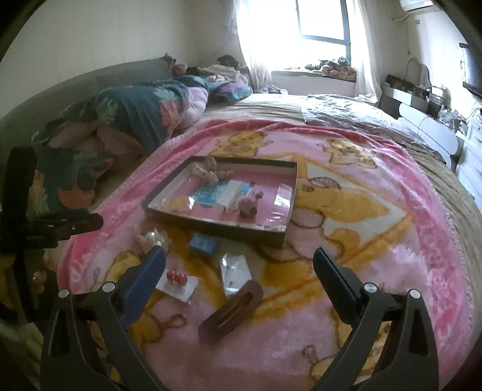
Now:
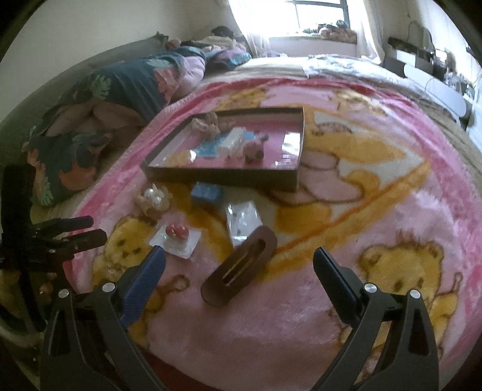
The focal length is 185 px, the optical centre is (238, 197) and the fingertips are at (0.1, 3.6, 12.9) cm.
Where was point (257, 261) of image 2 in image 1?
[245, 309]
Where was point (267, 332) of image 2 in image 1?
[251, 364]
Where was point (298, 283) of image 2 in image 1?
[277, 328]
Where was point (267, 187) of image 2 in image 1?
[258, 243]
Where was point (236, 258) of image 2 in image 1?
[228, 307]
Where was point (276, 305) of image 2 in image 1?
[259, 344]
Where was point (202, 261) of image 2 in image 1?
[198, 304]
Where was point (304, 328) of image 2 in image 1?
[281, 363]
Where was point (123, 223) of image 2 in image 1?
[123, 258]
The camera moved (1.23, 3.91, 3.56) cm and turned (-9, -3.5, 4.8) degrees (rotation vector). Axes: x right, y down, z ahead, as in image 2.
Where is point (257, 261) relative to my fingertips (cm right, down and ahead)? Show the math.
Match in image 1: (245, 309)
Lens distortion: too large to triangulate
Depth by eye ~ 18.0 cm
Right of the camera ~ 1.9 cm
Down from the camera ~ 6.4 cm
From the fingertips = (right, down, depth) - fingertips = (1.9, 6.4, 18.0) - (0.1, 3.6, 12.9) = (1.8, 2.8, 5.1) cm
Would closing now pinch that exact spot? no
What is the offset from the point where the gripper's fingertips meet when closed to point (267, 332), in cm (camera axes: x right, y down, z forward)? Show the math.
Match in image 1: (251, 364)
Lens distortion: too large to triangulate
Depth by eye ~ 13.8 cm
Right of the camera ~ 2.7 cm
Down from the camera ~ 12.6 cm
From the fingertips = (right, down, depth) - fingertips = (2.7, 12.6, 13.8) - (0.1, 3.6, 12.9) = (2.6, 9.0, 0.9) cm
Would closing now pinch that exact spot? no
